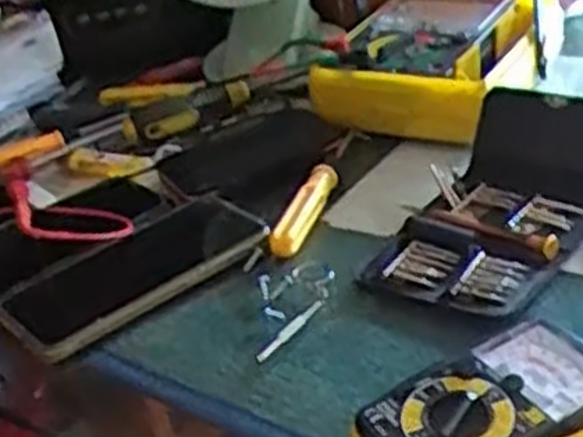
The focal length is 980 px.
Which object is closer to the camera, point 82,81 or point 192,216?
point 192,216

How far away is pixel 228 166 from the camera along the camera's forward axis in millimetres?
656

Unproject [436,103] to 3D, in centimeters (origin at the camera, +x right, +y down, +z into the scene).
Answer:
(10.7, -8.5, 72.0)

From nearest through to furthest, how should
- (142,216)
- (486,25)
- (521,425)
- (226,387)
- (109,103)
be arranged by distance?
(521,425) → (226,387) → (142,216) → (486,25) → (109,103)

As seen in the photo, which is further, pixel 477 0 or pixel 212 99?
pixel 477 0

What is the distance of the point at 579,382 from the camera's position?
0.433 m

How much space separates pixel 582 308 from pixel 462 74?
0.722ft

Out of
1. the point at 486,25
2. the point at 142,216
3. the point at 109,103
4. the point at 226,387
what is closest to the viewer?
the point at 226,387

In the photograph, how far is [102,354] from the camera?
1.806 ft

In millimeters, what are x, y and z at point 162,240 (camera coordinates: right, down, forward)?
(-83, 14, 636)

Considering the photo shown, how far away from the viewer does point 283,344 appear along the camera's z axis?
531 millimetres

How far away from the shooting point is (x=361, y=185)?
26.46 inches

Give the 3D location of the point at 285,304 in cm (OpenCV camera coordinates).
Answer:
(-0.3, 4.9, 56.0)

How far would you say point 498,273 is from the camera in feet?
1.788

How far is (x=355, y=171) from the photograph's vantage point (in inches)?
26.92

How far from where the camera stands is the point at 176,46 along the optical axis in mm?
800

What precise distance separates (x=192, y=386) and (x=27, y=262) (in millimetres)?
160

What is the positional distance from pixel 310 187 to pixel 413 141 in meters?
0.122

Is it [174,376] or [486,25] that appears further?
[486,25]

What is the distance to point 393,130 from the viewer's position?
28.53 inches

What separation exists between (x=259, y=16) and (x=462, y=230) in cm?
30.2

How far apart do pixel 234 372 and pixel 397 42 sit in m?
0.319

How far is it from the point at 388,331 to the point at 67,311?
220mm
